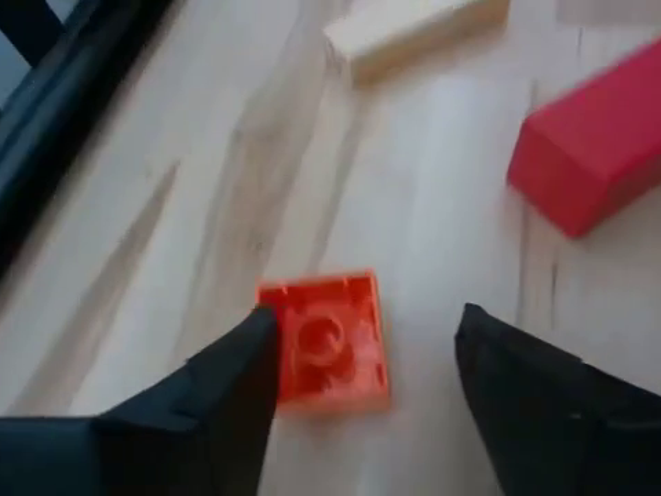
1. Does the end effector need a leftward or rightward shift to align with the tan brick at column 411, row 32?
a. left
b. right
b. right
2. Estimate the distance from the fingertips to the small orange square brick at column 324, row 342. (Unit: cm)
1.1 centimeters
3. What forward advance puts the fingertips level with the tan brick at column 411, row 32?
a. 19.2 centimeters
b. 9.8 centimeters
b. 9.8 centimeters
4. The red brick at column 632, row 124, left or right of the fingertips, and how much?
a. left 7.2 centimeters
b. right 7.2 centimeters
b. right 7.2 centimeters
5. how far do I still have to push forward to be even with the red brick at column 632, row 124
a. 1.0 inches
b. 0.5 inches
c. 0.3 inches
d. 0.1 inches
a. 1.0 inches
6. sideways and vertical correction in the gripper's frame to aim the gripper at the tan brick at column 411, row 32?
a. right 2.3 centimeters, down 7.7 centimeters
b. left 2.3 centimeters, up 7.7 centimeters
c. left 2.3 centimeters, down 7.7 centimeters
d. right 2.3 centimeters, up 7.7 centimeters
d. right 2.3 centimeters, up 7.7 centimeters
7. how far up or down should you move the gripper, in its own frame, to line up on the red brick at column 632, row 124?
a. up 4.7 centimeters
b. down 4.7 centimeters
a. up 4.7 centimeters
